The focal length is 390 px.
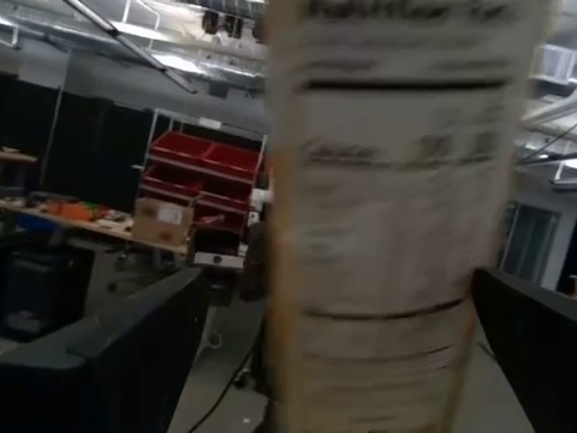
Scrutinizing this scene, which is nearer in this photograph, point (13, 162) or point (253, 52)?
point (13, 162)

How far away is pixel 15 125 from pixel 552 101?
5.589 m

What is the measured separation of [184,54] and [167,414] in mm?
5198

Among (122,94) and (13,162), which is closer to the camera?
(13,162)

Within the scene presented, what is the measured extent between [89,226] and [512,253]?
466.1 centimetres

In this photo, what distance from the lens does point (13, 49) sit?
4.689 metres

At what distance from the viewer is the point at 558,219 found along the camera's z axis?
4.614 m

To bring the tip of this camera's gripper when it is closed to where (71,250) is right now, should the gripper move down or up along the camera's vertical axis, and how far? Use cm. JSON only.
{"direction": "down", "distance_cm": 21.2}

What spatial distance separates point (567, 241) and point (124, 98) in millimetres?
5724

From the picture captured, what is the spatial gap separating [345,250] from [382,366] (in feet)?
0.119

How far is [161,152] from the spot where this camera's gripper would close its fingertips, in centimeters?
426.2

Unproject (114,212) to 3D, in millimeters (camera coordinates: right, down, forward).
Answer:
(-1296, -31, 3005)

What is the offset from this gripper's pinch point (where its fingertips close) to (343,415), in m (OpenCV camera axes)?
(-0.002, 0.037, 0.001)

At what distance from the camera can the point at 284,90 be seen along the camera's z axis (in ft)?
0.270

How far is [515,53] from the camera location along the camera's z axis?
0.080 m

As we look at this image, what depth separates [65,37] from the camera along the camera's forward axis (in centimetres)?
473.1

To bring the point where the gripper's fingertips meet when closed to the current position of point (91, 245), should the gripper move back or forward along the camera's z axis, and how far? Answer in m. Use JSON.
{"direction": "forward", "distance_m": 2.891}

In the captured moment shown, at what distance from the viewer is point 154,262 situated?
11.737 ft

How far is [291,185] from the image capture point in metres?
0.090

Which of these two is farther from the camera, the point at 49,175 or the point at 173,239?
the point at 49,175

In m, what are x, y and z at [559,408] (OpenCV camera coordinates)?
(0.054, 0.039, 0.073)

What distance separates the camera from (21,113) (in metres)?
4.320

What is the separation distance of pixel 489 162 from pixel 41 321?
2.969 m

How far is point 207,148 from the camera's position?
4.207 m

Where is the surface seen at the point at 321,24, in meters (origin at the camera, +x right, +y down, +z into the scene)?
(0.007, -0.038, 0.077)

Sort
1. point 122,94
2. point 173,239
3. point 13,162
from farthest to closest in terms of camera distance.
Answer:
point 122,94, point 13,162, point 173,239

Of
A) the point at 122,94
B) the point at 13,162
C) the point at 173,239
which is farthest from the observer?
the point at 122,94
